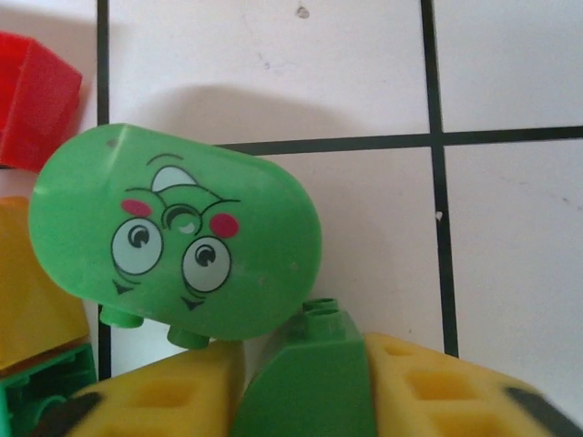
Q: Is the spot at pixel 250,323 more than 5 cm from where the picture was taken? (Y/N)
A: Y.
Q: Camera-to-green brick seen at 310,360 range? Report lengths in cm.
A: 7.4 cm.
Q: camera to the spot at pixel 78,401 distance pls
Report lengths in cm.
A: 6.2 cm.
